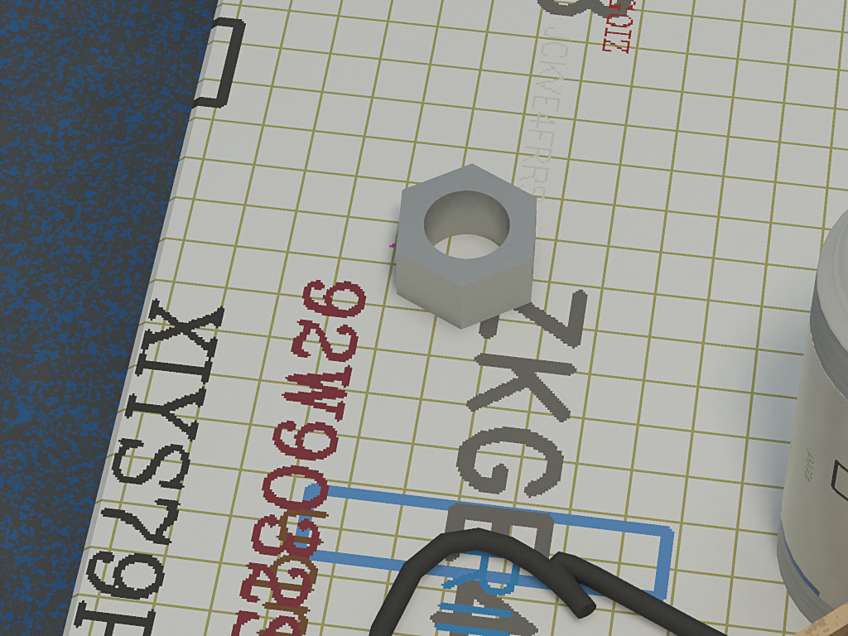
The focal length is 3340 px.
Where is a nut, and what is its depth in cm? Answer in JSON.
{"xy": [472, 214], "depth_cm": 96.1}
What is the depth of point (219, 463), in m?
0.92
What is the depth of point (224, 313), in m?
0.95
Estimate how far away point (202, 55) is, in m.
2.13
